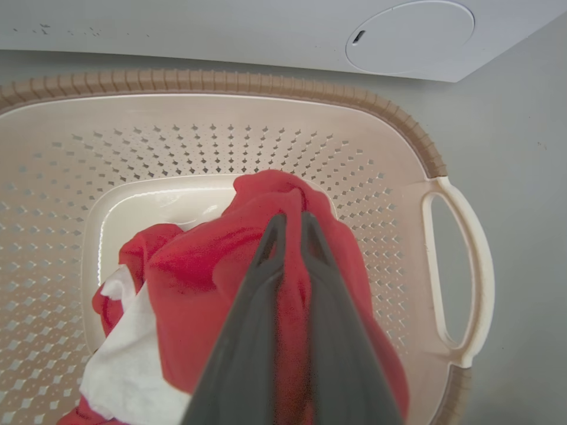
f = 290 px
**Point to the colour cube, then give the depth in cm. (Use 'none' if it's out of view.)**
none

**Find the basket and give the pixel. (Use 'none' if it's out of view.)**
(189, 79)

